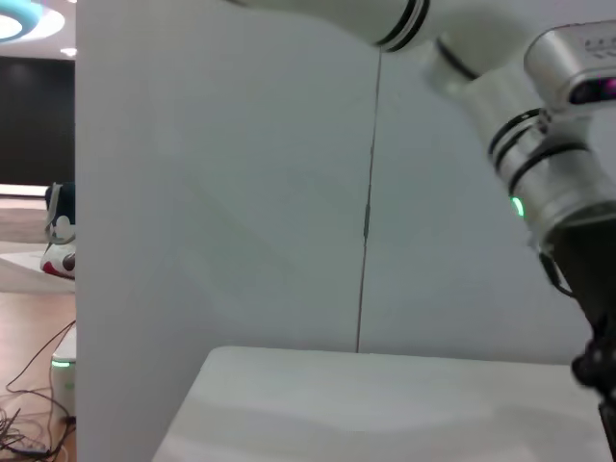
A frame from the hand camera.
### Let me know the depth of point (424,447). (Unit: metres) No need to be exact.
0.51m

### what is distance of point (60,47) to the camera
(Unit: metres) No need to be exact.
4.69m

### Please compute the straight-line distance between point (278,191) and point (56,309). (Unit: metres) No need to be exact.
2.92m

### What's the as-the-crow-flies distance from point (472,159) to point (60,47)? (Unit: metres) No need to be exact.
4.75m

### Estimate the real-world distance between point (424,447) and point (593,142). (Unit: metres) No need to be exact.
0.45m

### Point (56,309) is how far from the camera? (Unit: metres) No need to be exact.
3.25m

